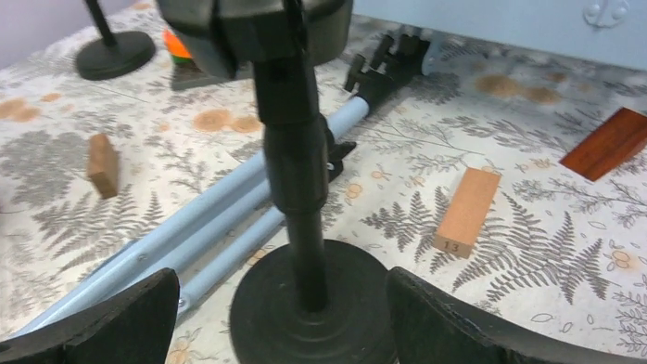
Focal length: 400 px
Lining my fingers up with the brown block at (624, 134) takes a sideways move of 26.0 cm to the right.
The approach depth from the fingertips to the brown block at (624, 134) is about 16.6 cm.
